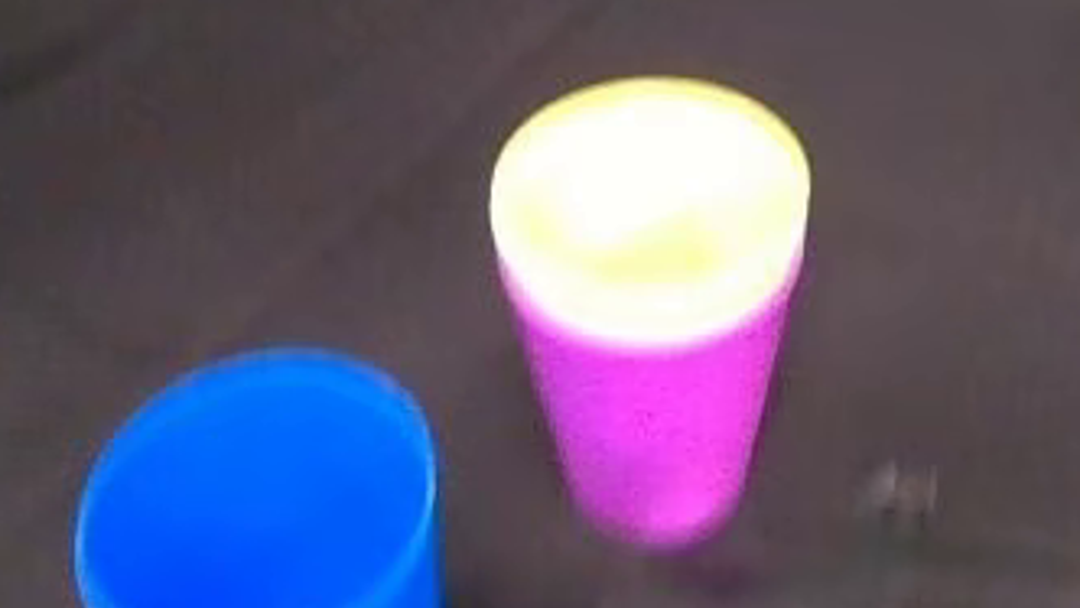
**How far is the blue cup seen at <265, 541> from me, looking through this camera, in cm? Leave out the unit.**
27

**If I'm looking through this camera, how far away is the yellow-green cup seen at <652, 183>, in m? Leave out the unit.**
0.26

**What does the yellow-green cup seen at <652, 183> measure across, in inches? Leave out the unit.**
2

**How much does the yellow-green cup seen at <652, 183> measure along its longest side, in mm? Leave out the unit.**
101

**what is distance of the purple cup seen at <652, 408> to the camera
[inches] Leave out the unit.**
10

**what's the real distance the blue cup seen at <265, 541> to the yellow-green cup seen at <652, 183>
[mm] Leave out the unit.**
112

